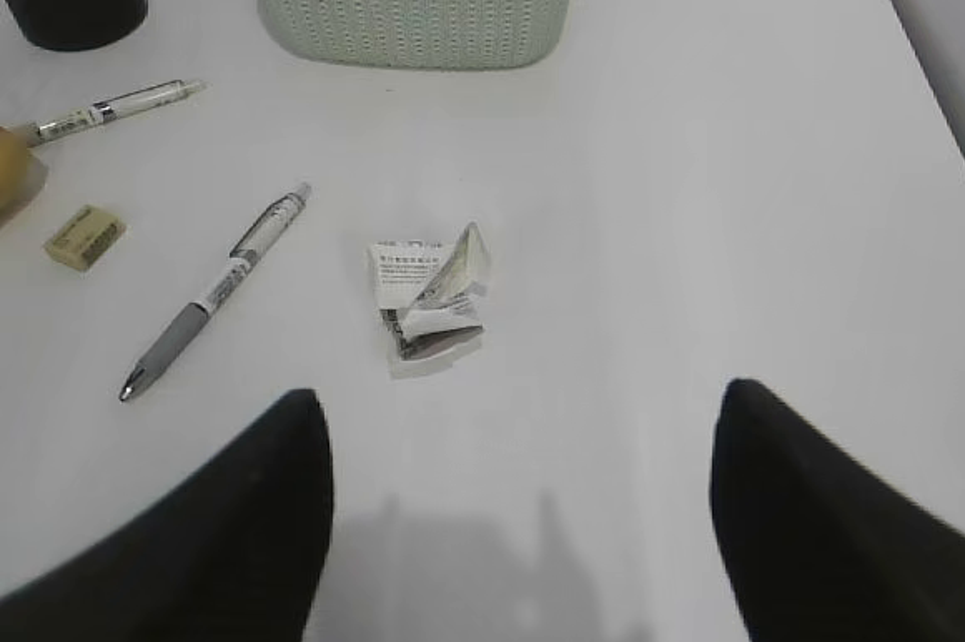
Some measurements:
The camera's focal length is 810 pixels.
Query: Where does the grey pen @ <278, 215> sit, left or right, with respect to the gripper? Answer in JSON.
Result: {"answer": "left"}
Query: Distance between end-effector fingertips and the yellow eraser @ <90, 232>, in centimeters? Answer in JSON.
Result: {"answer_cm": 37.6}
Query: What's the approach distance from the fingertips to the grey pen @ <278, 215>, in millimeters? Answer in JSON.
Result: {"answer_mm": 313}
